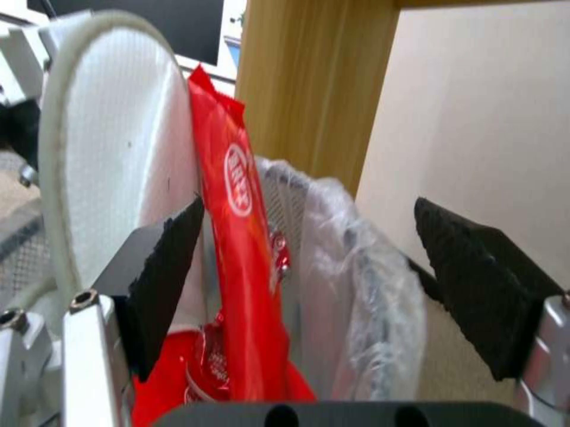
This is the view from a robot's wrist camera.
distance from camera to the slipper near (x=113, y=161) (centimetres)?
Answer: 16.6
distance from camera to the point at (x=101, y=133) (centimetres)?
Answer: 16.1
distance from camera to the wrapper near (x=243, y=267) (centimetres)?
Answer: 15.6
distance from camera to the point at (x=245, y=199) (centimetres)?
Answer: 17.0
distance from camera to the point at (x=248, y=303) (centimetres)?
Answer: 15.2
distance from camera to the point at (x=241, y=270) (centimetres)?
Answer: 15.6
